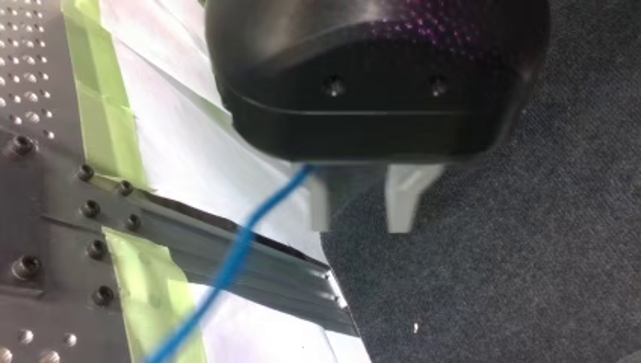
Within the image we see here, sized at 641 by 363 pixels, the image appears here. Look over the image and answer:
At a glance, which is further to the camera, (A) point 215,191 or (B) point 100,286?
(A) point 215,191

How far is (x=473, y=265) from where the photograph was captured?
503 millimetres

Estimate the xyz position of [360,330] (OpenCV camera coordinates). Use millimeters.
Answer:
(40, 154, 526)

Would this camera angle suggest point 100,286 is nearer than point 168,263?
Yes

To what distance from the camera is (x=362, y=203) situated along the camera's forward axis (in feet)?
2.017

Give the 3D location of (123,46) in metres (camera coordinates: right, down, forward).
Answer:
(-0.202, -0.149, 0.460)

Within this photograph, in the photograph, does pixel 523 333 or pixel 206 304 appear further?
pixel 523 333

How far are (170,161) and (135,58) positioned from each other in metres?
0.146

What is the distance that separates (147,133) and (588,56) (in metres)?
0.460

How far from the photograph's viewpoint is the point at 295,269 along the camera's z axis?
1.611 ft

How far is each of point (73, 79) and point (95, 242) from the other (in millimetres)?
158

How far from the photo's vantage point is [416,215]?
55.0 centimetres

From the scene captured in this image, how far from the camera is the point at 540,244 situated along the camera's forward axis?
47.7 centimetres

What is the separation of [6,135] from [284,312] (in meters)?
0.250

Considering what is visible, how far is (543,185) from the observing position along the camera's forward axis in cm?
48.9

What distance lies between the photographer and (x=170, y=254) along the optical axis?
1.022ft

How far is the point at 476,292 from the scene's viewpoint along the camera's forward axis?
1.621 feet

